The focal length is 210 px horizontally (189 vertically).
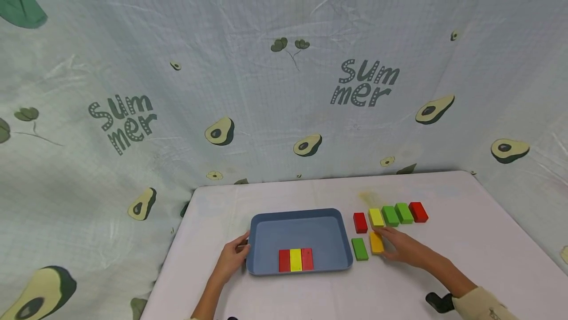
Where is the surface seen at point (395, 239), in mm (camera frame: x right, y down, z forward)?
(258, 208, 503)

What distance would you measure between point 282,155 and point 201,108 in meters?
0.290

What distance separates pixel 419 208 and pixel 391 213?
81 millimetres

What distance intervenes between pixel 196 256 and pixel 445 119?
0.843 m

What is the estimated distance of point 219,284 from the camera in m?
0.464

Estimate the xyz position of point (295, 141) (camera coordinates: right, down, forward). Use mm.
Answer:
(29, -67, 670)

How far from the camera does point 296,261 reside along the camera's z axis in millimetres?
553

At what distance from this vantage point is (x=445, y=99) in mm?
587

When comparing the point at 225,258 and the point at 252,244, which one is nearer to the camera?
the point at 225,258

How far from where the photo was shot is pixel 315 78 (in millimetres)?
527

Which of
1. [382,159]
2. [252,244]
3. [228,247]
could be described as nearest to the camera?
[228,247]

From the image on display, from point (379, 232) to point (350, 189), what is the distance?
0.199 meters

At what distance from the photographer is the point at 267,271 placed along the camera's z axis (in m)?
0.546

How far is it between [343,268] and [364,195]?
26.9 centimetres

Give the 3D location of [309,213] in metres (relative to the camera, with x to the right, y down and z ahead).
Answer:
(0.073, 0.187, 0.671)

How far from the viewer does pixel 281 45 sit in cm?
47.3

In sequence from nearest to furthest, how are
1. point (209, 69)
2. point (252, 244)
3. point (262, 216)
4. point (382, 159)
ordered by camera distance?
point (209, 69) < point (252, 244) < point (262, 216) < point (382, 159)

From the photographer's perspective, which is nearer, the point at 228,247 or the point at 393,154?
the point at 228,247

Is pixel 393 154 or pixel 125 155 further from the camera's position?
pixel 393 154

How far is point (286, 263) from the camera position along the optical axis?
1.809 feet

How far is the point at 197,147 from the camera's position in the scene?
0.644m

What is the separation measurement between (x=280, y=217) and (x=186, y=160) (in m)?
0.361

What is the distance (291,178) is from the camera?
0.793 meters
